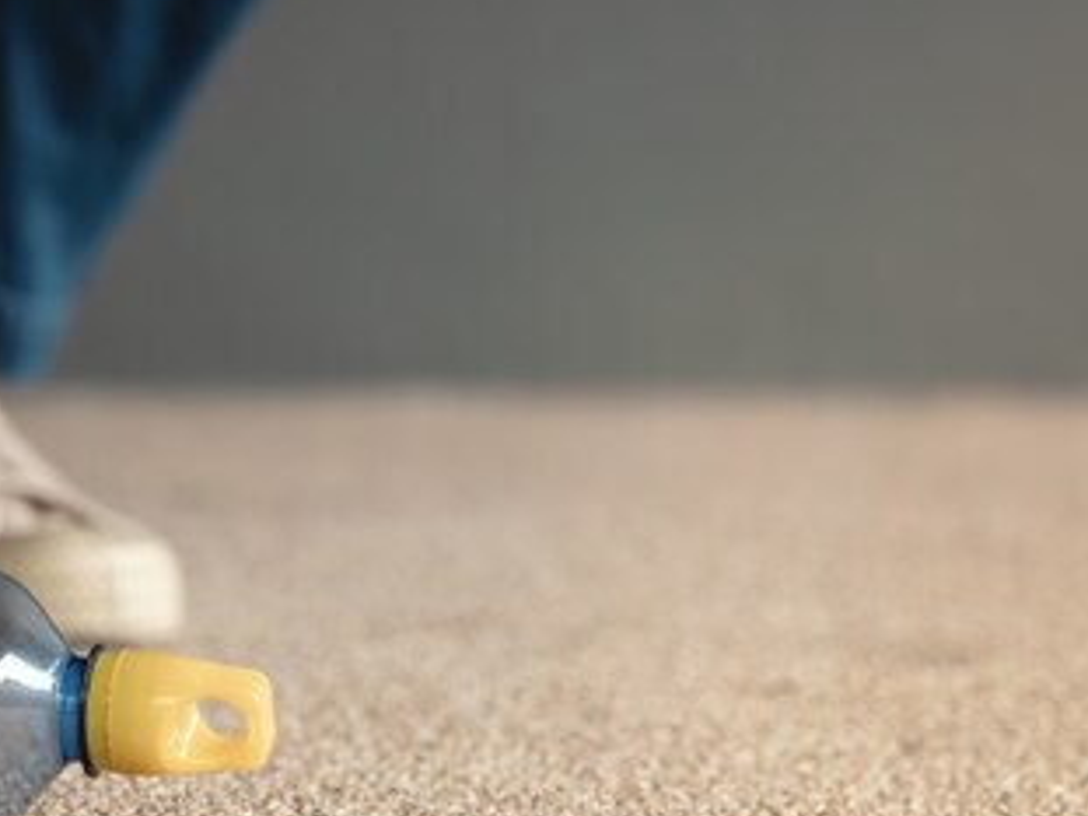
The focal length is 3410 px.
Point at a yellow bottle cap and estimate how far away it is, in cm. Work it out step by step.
Location: (176, 716)
Edge pixels: (85, 709), (274, 723)
Size in the image = sqrt((274 - 85)^2 + (723 - 709)^2) = 190 px
Real size: about 4.6 cm
Depth = focal length * real size / size in the image = 3410 * 4.6 / 190 = 82.6 cm
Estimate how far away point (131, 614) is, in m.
1.13
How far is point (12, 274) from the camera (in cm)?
126.4
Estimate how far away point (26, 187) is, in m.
1.26
